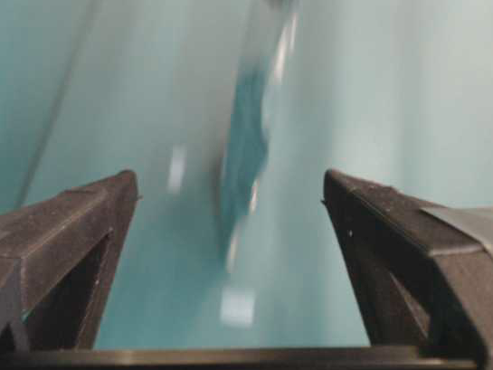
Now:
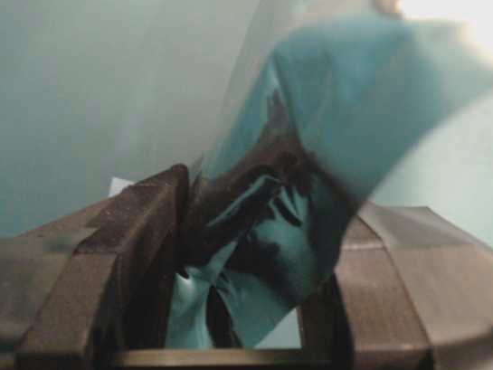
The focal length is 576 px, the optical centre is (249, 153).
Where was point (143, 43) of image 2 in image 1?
[194, 130]
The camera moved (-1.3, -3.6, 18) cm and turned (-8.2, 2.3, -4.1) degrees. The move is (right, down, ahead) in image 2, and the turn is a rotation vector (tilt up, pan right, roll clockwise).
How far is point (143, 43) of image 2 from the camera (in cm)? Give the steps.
In image 1: (194, 130)
Lens distortion: small
Without the rotation = (194, 130) rotated by (8.2, -2.3, 4.1) degrees = (174, 41)
Disparity in x = 174 − 143 = 31 px
Pixels from centre = 174 − 249 = -75 px
Depth = (focal length × move right − pixels from centre × move ahead) ÷ disparity = (576 × (-1.3) − (-75) × 18) ÷ 31 = (-748.8 − (-1350)) ÷ 31 = 601.2 ÷ 31 = 19.4 cm
